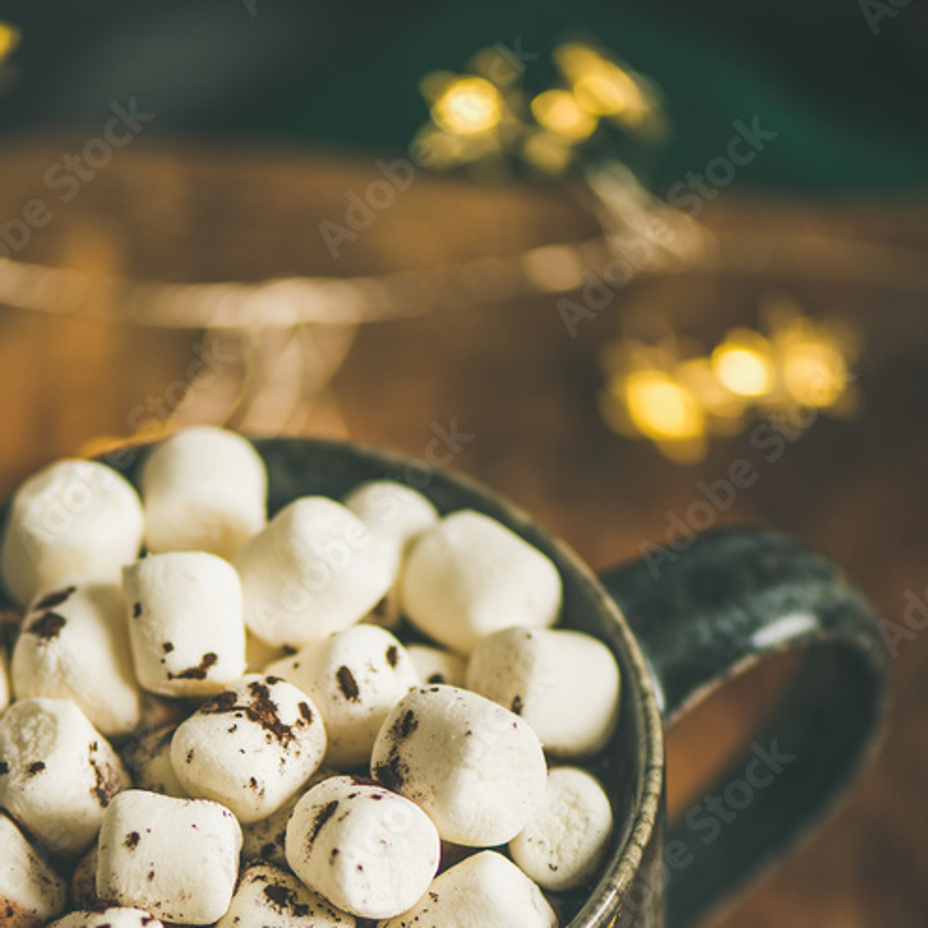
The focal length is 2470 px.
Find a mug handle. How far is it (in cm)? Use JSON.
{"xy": [805, 726], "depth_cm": 31.7}
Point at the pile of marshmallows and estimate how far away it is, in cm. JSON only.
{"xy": [246, 754], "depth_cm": 26.1}
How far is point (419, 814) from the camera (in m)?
0.259
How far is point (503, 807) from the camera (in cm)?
26.1
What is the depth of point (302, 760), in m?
0.267
